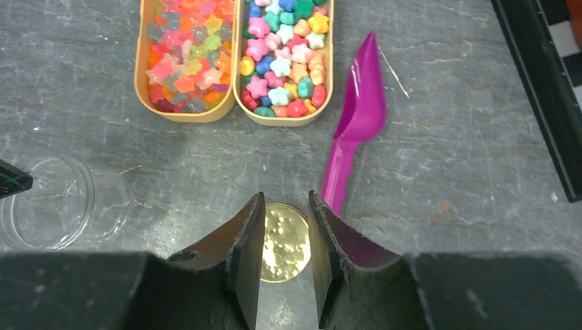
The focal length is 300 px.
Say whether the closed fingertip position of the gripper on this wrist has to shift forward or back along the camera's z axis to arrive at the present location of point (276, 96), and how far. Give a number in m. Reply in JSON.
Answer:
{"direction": "forward", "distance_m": 0.162}

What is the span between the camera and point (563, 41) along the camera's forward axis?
31.3cm

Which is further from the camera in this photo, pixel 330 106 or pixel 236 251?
pixel 330 106

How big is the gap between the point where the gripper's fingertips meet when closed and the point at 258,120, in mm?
176

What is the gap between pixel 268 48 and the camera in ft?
1.091

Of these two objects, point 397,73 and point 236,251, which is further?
point 397,73

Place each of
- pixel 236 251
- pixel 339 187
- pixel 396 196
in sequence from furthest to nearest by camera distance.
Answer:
pixel 396 196 → pixel 339 187 → pixel 236 251

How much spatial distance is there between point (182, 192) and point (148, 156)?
5.8cm

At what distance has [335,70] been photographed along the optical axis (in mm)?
348

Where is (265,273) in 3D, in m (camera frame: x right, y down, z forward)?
(-0.025, 0.115, 0.315)

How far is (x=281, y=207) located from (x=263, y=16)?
0.218m

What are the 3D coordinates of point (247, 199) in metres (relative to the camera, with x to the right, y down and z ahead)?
(-0.047, 0.037, 0.334)

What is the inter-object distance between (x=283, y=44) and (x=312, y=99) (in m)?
0.075

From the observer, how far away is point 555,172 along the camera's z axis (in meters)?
0.338

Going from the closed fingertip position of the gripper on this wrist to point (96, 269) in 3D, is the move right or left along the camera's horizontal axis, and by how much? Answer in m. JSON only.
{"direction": "left", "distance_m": 0.020}

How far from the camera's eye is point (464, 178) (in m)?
0.337

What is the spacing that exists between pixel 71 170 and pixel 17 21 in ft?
0.633

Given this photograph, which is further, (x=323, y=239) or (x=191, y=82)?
(x=191, y=82)

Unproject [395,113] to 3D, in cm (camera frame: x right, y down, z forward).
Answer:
(12.3, -6.1, 34.4)

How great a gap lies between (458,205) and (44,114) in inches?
19.19

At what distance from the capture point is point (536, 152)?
34.0cm

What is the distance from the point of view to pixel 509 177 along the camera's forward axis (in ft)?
1.107

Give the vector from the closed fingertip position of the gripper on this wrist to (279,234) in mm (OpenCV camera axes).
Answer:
(-9, 57, 169)

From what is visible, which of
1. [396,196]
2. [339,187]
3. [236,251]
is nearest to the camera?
[236,251]

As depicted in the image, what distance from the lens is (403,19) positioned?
0.354 meters

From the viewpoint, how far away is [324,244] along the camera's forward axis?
8.7cm
